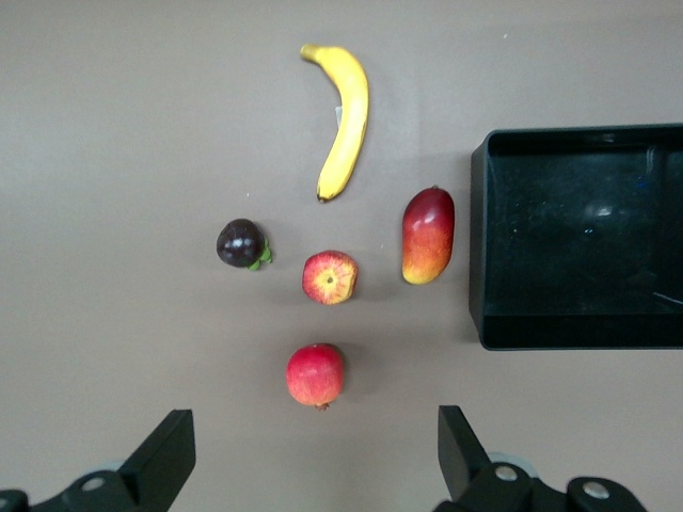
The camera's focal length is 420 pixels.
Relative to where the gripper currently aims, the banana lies 0.1 inches right and 10.3 inches up.
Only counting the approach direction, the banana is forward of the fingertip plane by 13.3 inches.
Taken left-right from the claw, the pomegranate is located 1.1 inches left.
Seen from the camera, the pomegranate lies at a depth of 20.3 inches.
